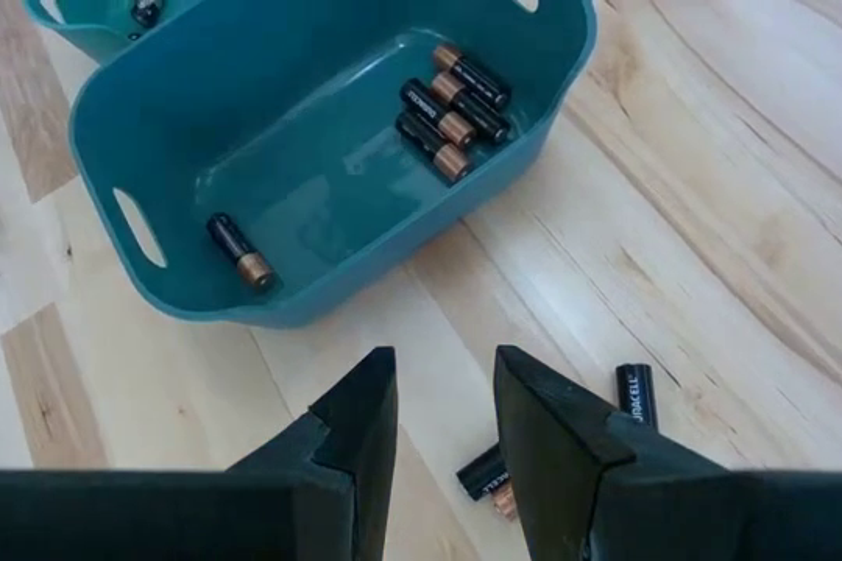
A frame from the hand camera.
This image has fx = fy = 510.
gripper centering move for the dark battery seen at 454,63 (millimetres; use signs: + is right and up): [21, 73]
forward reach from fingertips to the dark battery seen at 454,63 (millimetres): 199
